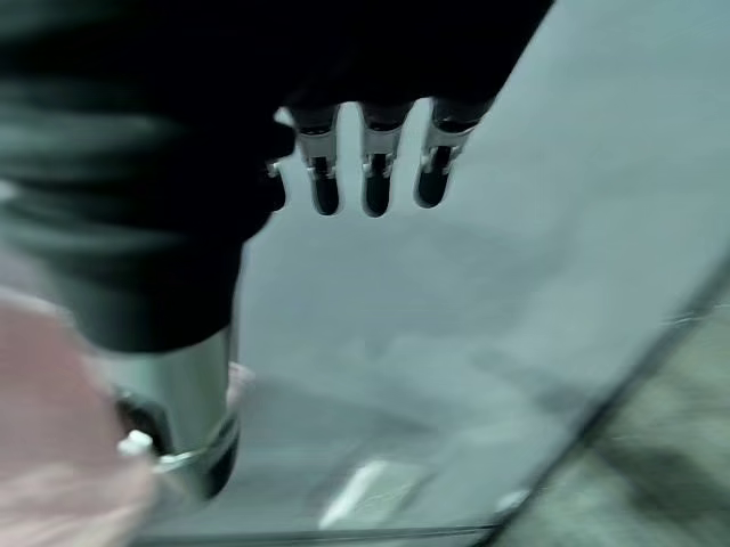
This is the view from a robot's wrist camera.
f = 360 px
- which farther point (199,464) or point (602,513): point (602,513)
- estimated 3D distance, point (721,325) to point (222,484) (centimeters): 65.6
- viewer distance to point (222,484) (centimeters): 9.9
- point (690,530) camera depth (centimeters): 49.7
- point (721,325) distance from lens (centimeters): 47.9
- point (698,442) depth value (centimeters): 50.4
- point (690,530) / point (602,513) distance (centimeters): 10.8
